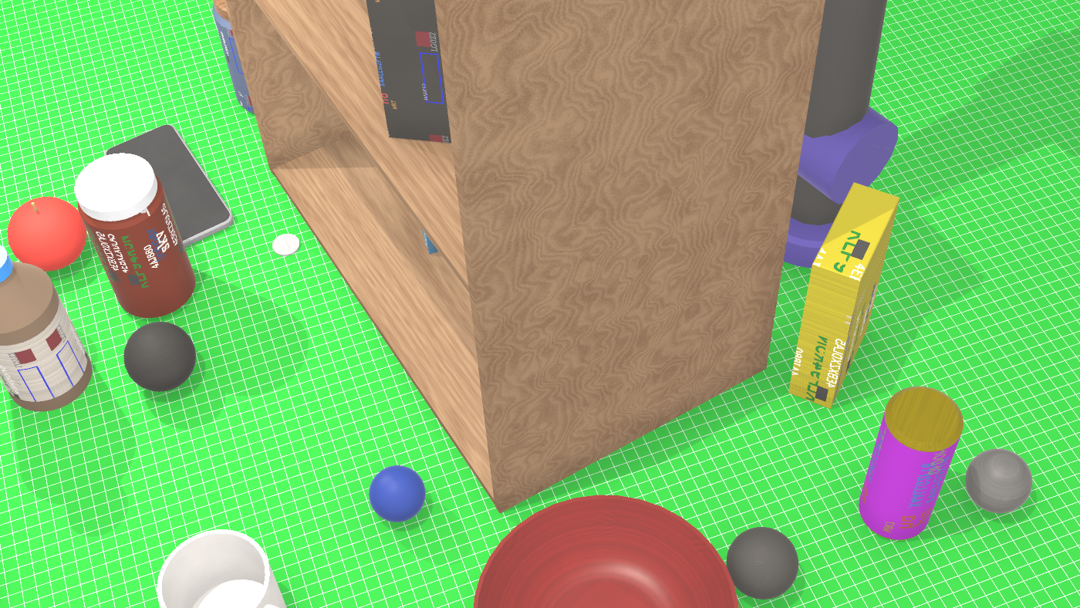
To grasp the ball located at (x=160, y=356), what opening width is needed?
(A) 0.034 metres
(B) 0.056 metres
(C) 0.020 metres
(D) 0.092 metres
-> (B)
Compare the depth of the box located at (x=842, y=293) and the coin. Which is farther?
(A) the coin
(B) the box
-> (A)
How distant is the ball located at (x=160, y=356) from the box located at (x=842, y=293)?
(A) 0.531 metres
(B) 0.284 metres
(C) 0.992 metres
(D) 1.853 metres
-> (A)
